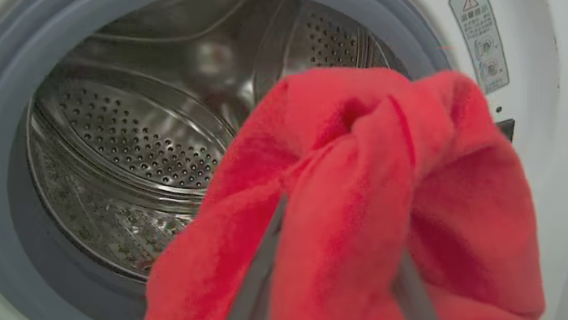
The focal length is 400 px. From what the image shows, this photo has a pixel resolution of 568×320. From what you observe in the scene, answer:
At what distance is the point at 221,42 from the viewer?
612 mm

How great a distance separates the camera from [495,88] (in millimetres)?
283

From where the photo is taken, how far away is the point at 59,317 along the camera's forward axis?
0.304 meters

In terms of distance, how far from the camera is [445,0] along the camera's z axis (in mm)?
243

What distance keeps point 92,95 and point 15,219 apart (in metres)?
0.397

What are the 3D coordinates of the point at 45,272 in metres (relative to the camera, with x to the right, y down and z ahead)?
(-0.162, 0.077, 0.295)

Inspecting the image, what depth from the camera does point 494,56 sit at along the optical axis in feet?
0.883

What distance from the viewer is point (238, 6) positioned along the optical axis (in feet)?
1.934

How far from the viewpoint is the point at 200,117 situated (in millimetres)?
661

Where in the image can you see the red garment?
(376, 192)

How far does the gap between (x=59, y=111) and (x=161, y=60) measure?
16.8 cm

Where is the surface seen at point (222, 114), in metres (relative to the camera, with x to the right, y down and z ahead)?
(-0.099, -0.073, 0.668)

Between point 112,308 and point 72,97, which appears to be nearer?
point 112,308

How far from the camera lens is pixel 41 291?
11.46 inches

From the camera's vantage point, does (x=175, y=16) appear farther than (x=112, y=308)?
Yes

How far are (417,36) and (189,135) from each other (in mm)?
491

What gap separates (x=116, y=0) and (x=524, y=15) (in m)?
0.252

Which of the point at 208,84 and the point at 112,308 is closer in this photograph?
the point at 112,308
